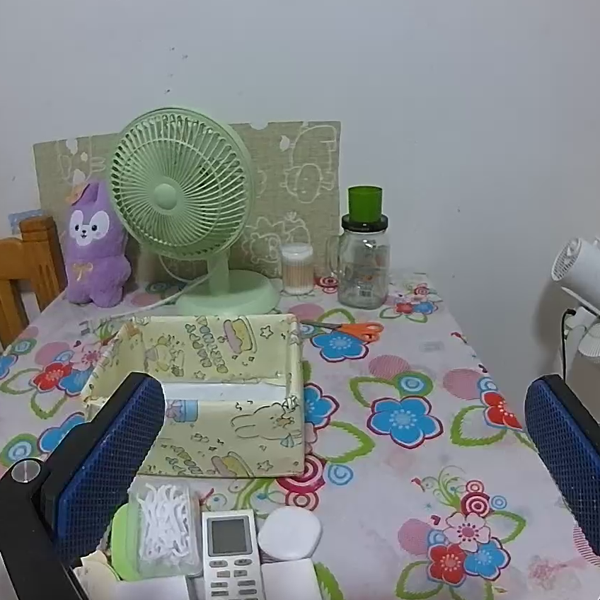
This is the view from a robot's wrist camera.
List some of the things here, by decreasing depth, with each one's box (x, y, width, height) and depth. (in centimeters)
- glass jar: [327, 185, 63, 124], 67.2 cm
- purple plush toy: [64, 181, 67, 126], 66.5 cm
- orange scissors: [303, 321, 80, 23], 62.6 cm
- green desk fan: [108, 108, 171, 208], 52.2 cm
- coiled white cable: [137, 483, 56, 82], 26.7 cm

